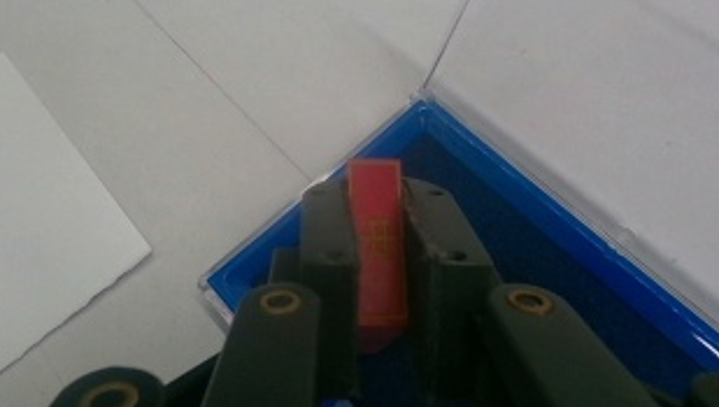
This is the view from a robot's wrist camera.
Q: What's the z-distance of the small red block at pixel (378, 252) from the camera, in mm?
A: about 96 mm
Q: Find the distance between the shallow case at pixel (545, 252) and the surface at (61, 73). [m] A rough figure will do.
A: about 0.17 m
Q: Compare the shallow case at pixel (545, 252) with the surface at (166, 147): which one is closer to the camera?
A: the shallow case at pixel (545, 252)
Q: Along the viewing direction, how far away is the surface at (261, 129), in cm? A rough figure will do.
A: about 17 cm
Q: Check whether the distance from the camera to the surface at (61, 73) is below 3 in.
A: no
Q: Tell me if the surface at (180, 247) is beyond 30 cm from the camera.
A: no
